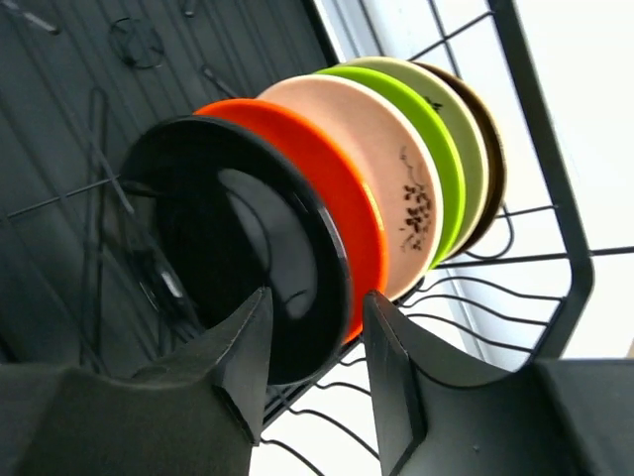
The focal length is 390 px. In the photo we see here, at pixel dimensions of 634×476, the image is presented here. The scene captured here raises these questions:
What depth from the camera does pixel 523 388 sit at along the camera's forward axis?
0.130 ft

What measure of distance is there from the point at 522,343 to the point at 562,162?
0.326 m

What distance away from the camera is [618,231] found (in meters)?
0.374

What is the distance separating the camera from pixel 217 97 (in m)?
0.294

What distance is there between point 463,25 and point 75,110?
0.837 feet

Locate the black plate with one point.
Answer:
(248, 248)

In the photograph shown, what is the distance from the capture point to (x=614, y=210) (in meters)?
0.367

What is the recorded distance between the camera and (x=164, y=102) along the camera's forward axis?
0.272m

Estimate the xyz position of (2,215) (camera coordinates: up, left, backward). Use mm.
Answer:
(15, 173, -207)

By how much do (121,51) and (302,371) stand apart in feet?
0.779

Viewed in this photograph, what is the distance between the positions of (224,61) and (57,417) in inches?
12.26

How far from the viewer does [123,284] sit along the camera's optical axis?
0.242m

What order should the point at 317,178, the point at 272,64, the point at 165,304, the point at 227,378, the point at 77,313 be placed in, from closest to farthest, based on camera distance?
the point at 227,378 → the point at 317,178 → the point at 77,313 → the point at 165,304 → the point at 272,64

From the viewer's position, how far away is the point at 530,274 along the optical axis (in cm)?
44.9

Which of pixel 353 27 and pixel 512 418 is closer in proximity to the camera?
pixel 512 418

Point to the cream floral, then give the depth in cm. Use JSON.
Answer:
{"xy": [381, 169], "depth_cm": 22.8}

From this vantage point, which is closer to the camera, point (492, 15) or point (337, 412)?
point (492, 15)

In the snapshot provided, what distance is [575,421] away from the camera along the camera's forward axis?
0.106 feet

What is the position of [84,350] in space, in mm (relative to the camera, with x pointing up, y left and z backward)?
(-62, 138, -223)
